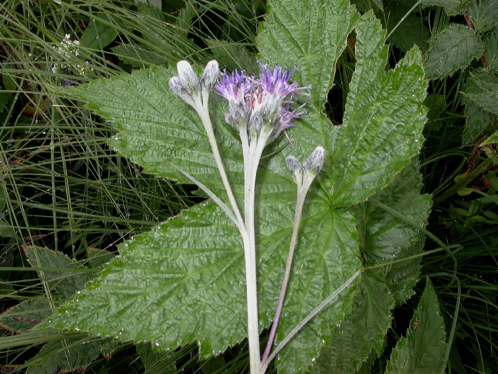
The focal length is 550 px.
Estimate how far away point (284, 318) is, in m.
0.217
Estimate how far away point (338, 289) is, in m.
0.216
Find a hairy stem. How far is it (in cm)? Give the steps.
Location: (286, 274)
Edges: (262, 366), (301, 188)
Span in pixels = sqrt((301 - 262)**2 + (366 - 188)**2) = 182 px
True span ~ 7.1 cm
Depth = focal length * true span / span in pixels = 550 * 7.1 / 182 = 21.5 cm
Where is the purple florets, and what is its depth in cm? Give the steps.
Location: (261, 100)
Edges: (216, 89), (305, 111)
Span in pixels = sqrt((305 - 216)**2 + (111 - 89)**2) = 92 px
True span ~ 3.7 cm
Depth = focal length * true span / span in pixels = 550 * 3.7 / 92 = 22.1 cm
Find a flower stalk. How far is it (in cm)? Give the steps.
Location: (303, 190)
Edges: (263, 372), (318, 146)
Span in pixels = sqrt((318 - 263)**2 + (372 - 146)**2) = 233 px
True span ~ 9.2 cm
Depth = focal length * true span / span in pixels = 550 * 9.2 / 233 = 21.7 cm
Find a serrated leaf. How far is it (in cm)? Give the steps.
Location: (206, 280)
Edges: (49, 325), (353, 245)
Span in pixels = sqrt((353 - 49)**2 + (325 - 245)**2) = 314 px
True span ~ 12.4 cm
Depth = focal length * true span / span in pixels = 550 * 12.4 / 314 = 21.7 cm
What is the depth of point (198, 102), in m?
0.228
